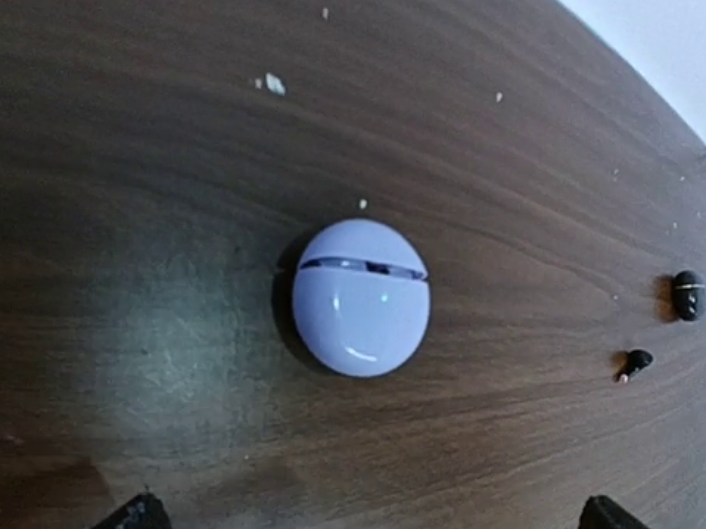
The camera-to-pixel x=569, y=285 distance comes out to 26 cm.
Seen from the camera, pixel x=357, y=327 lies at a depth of 15 cm.
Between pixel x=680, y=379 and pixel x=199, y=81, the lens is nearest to pixel x=199, y=81.
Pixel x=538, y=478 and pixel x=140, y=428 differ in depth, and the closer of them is pixel x=140, y=428.
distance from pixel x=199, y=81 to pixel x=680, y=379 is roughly 43 cm
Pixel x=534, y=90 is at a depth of 28 cm.
